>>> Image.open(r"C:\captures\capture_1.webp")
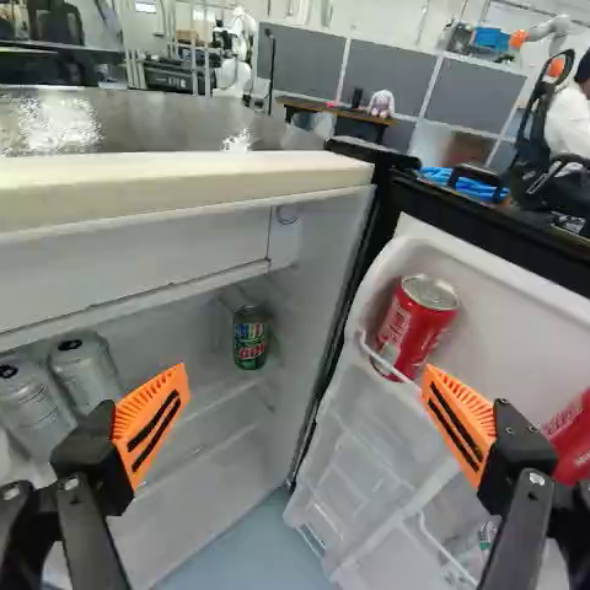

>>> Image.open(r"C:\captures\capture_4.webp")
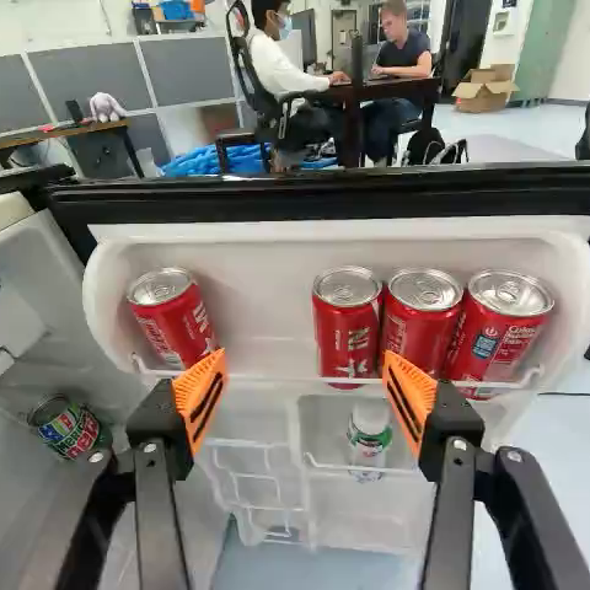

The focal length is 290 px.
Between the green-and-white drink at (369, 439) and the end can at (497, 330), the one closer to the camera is the end can.
